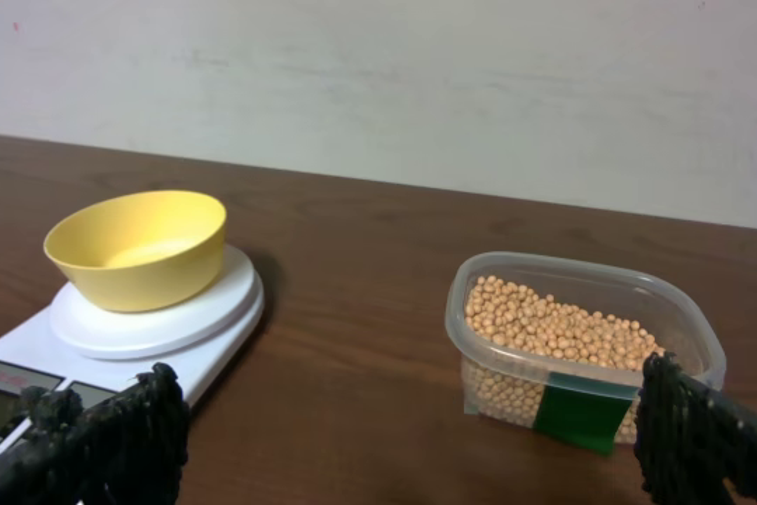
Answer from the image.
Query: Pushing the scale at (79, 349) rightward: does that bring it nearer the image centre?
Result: Yes
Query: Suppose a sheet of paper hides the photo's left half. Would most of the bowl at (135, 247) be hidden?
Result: Yes
